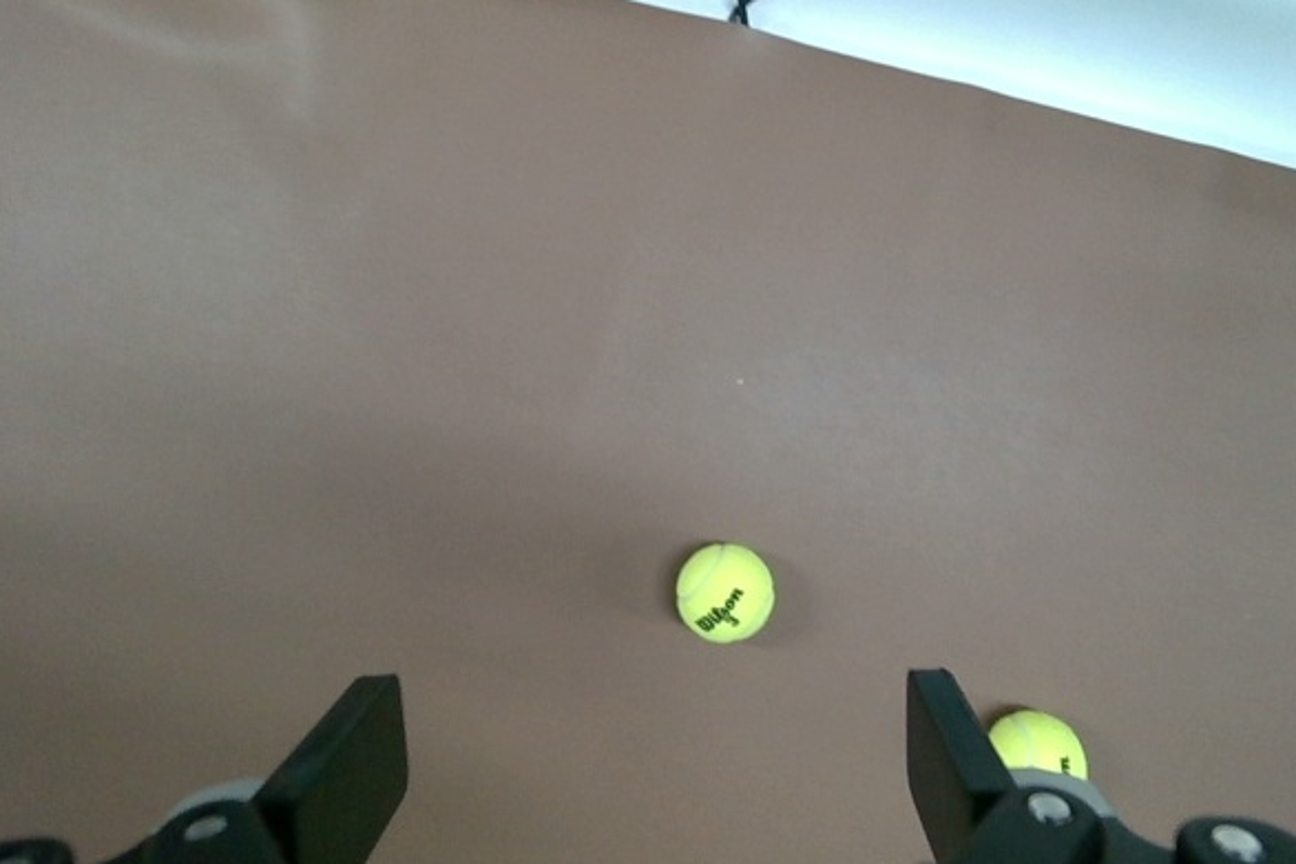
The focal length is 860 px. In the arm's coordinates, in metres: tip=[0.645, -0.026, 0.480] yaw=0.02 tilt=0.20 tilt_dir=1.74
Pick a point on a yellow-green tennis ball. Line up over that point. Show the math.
Yellow-green tennis ball: at (724, 582)
Going straight down, the gripper lands at: (714, 508)
Gap right in the picture ≈ 0.007 m
Gap up in the picture ≈ -0.047 m
Picture right, in the arm's axes = (cos(yaw), sin(yaw)) = (cos(0.02), sin(0.02)) = (1.000, 0.020)
Picture up, in the arm's axes = (-sin(yaw), cos(yaw)) = (-0.020, 1.000)
Move = gap right * picture right + gap up * picture up = 0.007 * (1.000, 0.020) + (-0.047) * (-0.020, 1.000) = (0.008, -0.047) m
Goal = tip + move = (0.645, -0.026) + (0.008, -0.047) = (0.653, -0.073) m
Length of the move = sqrt(0.008^2 + (-0.047)^2) = 0.048 m
Lined up before moving (within 0.02 m)? 0.048 >= 0.02, so no
